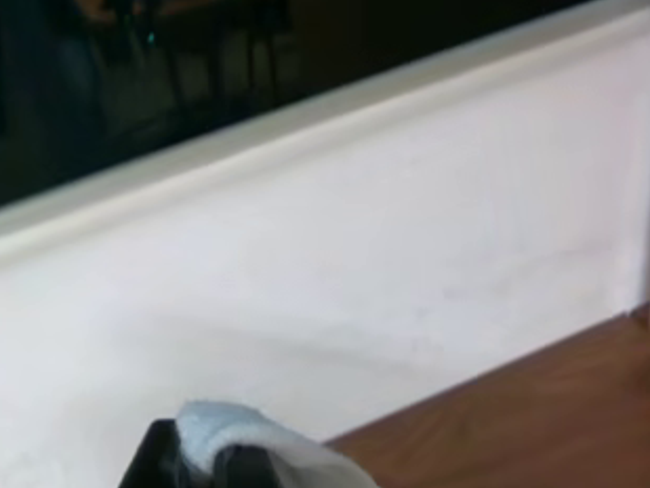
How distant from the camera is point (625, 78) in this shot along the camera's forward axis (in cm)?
71.4

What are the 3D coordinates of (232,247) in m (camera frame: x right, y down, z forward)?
(-0.084, 0.003, 0.605)

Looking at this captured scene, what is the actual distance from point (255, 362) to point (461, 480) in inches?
9.58

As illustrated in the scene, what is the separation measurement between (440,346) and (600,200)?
22.7cm

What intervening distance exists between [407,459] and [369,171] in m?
0.324

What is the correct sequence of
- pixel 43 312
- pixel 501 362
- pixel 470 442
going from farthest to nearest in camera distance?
pixel 501 362 → pixel 470 442 → pixel 43 312

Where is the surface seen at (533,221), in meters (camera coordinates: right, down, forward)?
(0.209, -0.024, 0.754)

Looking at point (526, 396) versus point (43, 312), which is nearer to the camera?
point (43, 312)

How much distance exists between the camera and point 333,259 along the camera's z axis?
661 millimetres

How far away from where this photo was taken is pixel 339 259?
26.18 inches

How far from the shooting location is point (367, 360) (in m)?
0.747

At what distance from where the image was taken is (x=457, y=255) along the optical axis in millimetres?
730

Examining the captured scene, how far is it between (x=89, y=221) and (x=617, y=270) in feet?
2.001

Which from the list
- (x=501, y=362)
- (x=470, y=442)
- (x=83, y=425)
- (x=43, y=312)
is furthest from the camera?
(x=501, y=362)

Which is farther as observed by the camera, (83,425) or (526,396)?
(526,396)

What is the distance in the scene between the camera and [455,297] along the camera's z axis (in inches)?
29.88

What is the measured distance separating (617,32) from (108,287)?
1.714ft

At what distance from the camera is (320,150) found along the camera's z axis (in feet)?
1.964

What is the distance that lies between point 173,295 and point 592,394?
480 mm

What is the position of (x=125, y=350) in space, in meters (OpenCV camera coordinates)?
(-0.183, 0.097, 0.606)

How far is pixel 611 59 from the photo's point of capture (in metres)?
0.693

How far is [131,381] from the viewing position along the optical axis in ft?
2.052

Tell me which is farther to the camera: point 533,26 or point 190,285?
point 533,26
